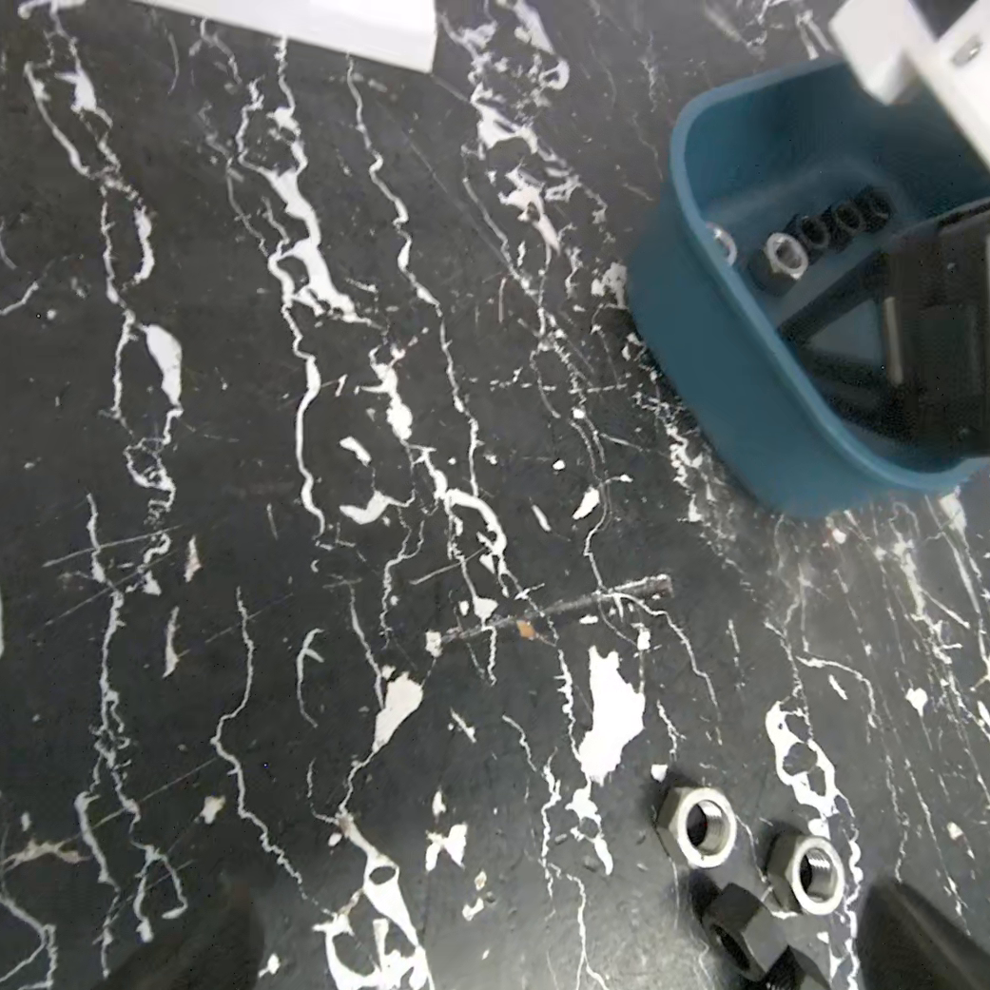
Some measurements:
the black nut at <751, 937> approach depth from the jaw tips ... 0.063 metres.
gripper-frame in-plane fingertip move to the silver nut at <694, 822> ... 0.045 metres right; 0.089 metres down.
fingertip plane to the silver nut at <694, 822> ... 0.097 metres.
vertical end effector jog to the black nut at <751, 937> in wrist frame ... 0.097 metres down.
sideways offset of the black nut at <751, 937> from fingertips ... 0.057 metres right.
